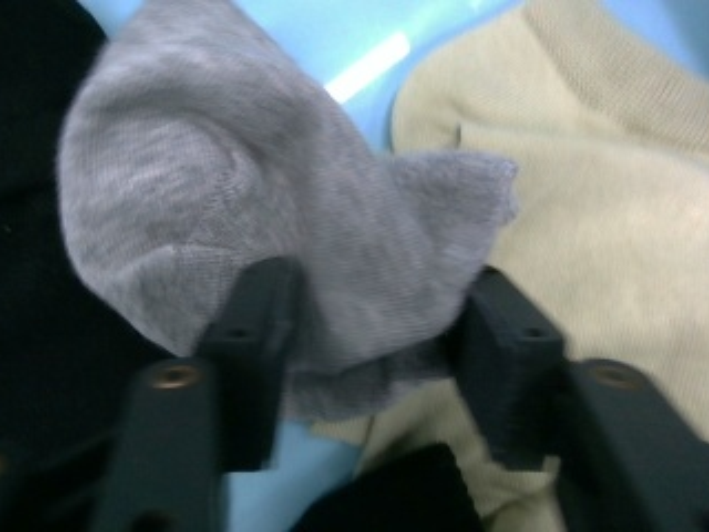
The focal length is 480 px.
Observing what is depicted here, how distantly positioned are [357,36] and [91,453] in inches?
4.28

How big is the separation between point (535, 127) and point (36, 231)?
0.398 feet

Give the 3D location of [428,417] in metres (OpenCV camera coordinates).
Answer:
(0.018, 0.038, 0.121)

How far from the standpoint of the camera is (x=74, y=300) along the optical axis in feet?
0.33

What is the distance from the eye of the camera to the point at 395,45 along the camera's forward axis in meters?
0.12

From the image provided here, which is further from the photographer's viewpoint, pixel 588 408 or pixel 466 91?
pixel 466 91

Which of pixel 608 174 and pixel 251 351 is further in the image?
pixel 608 174

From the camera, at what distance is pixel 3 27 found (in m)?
0.10

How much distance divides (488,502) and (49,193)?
0.405 ft

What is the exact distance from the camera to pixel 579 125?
131 millimetres

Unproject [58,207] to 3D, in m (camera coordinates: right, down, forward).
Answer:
(-0.059, -0.012, 0.091)

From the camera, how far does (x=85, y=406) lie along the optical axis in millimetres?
103

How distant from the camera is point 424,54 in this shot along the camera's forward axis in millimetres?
125

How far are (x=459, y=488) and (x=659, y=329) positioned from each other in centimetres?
6.1

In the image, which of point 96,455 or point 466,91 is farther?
point 466,91

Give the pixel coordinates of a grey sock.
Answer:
[262, 222]

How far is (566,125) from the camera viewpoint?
13.0 cm

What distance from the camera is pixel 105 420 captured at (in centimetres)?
10.3
